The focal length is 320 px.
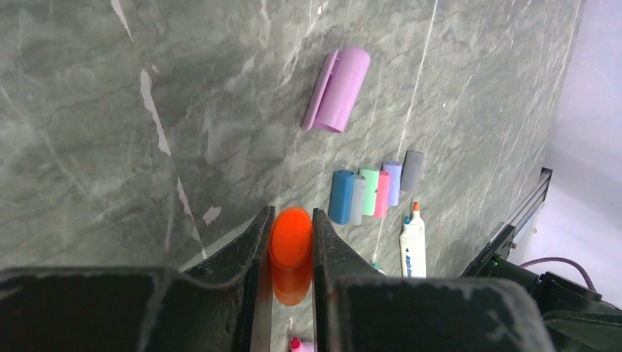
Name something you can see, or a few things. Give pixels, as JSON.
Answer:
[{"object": "chunky orange cap", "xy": [291, 253]}]

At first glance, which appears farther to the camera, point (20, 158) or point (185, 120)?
point (185, 120)

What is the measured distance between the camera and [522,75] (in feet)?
1.16

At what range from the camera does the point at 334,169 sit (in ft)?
0.61

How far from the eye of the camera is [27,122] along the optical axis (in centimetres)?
9.0

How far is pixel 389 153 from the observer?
0.721ft

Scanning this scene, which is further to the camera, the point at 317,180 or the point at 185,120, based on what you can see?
the point at 317,180

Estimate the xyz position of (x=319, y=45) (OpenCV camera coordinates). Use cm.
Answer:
(0.4, -6.4, 15.2)

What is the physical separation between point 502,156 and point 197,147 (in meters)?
0.39

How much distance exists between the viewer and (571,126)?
0.56 meters

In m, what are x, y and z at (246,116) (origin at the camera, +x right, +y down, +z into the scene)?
(-0.027, -0.026, 0.137)

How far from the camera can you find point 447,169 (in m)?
0.29

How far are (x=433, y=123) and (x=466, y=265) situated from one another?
0.873ft

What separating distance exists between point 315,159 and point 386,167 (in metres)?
0.06

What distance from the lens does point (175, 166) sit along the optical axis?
0.404 ft

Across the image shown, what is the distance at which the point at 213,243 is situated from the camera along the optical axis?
145 mm

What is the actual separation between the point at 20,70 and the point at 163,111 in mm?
39

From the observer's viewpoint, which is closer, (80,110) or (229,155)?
(80,110)
